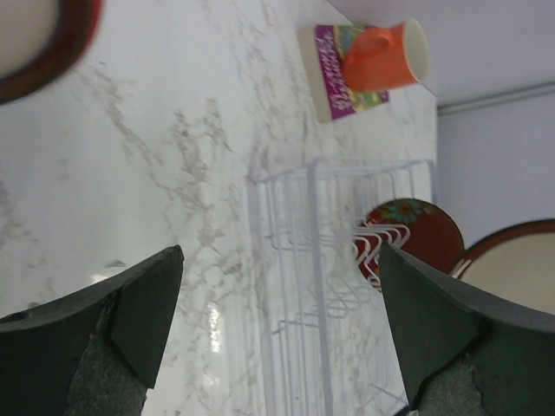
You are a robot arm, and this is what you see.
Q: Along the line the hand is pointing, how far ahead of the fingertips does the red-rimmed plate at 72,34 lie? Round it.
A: 0.14 m
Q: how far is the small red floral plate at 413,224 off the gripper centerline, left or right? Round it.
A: 0.20 m to the right
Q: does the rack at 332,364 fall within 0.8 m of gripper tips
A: Yep
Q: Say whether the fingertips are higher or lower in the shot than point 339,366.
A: Higher
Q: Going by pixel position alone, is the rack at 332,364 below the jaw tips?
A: Yep
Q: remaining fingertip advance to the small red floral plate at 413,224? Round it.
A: 0.22 m
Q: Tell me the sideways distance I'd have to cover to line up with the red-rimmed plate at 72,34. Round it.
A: 0.13 m to the left
